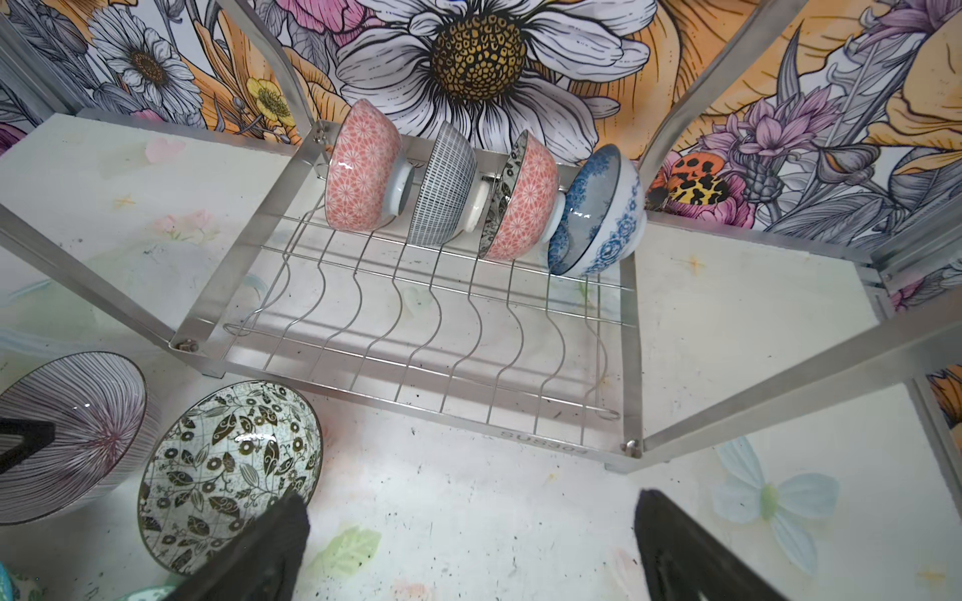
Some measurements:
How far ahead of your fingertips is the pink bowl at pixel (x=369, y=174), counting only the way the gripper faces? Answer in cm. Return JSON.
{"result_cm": 25}
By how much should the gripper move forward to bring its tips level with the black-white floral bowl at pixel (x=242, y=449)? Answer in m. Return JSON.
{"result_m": 0.14}
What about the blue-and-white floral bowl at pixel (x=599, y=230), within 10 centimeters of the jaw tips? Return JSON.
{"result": false}
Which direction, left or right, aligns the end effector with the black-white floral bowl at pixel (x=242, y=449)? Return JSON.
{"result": "left"}
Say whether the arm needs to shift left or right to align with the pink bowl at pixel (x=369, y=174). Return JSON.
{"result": "left"}
